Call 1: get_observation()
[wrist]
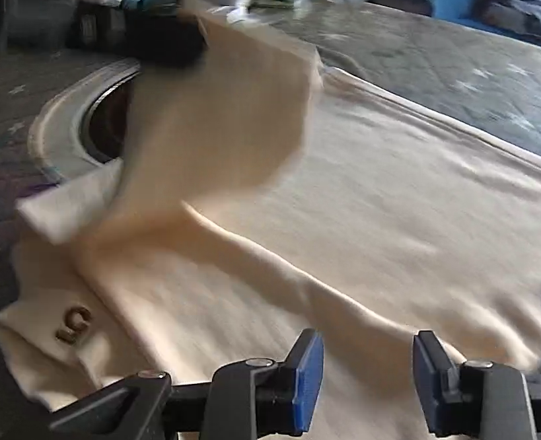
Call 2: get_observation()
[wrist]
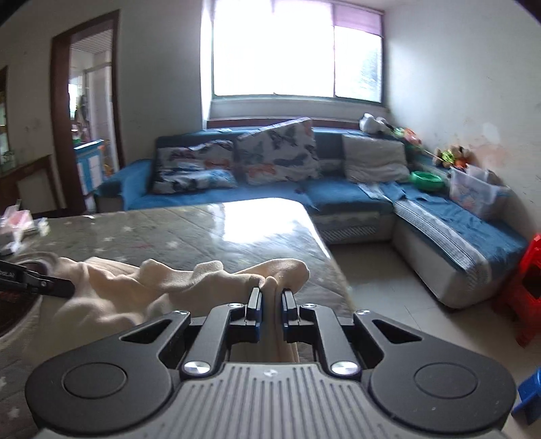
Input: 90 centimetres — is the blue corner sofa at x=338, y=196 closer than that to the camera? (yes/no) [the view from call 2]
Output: no
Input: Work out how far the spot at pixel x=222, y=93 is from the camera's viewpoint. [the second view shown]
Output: approximately 242.1 centimetres
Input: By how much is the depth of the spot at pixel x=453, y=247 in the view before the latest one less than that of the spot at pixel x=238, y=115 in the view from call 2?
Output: 217.6 centimetres
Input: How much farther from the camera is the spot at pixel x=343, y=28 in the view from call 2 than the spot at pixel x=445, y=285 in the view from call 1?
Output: 187.0 centimetres
